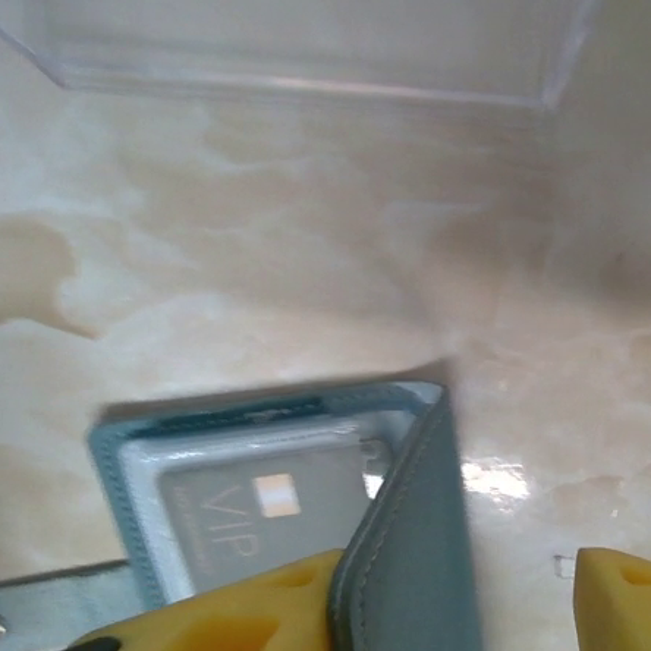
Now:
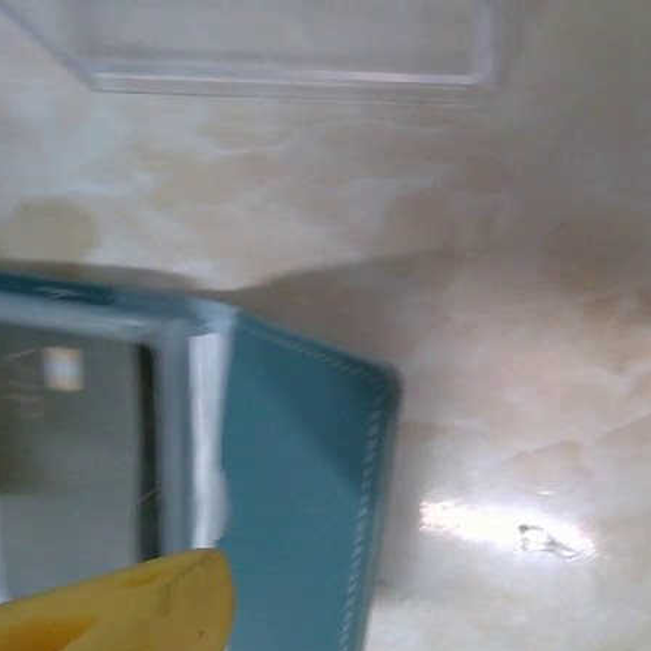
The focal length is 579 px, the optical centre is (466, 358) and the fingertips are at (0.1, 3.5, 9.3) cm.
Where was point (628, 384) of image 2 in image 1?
out of view
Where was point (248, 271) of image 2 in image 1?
[265, 305]
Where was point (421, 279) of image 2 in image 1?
[463, 313]
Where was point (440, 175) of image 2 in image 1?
[489, 200]
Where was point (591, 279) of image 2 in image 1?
[642, 314]
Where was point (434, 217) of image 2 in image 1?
[481, 247]
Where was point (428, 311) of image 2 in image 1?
[470, 348]
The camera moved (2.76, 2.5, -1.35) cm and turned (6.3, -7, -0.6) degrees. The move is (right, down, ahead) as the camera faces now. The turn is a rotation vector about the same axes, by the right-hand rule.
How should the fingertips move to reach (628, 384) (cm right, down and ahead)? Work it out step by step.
Same point in image 1: out of view, so can't triangulate
Depth ≈ 15.1 cm
Right of the camera = (x − centre x) × depth / focal length = (628 − 466) × 15.1 / 579 = 4.2 cm
Down from the camera = (y − centre y) × depth / focal length = (384 − 358) × 15.1 / 579 = 0.7 cm
From the fingertips = (right, down, depth) − fingertips = (4.2, 0.7, 15.1) − (0.1, 3.5, 9.3) = (4.1, -2.8, 5.8) cm
Between the fingers? no
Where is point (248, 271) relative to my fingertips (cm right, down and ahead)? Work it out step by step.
Same point in image 1: (265, 305)
Lens distortion: small
Without the rotation = (265, 305) rotated by (-6.3, 7, 0.6) degrees = (342, 368)
Disparity in y = 368 − 271 = 97 px
Pixels from centre = 368 − 358 = 10 px
Depth = (focal length × move down − pixels from centre × move ahead) / disparity = (579 × 2.5 − 10 × (-1.35)) / 97 = (1447.5 − (-13.5)) / 97 = 1461 / 97 = 15.1 cm
Right of the camera = (x − centre x) × depth / focal length = (248 − 466) × 15.1 / 579 = -5.7 cm
Down from the camera = (y − centre y) × depth / focal length = (271 − 358) × 15.1 / 579 = -2.3 cm
From the fingertips = (right, down, depth) − fingertips = (-5.7, -2.3, 15.1) − (0.1, 3.5, 9.3) = (-5.8, -5.8, 5.8) cm
Between the fingers? no
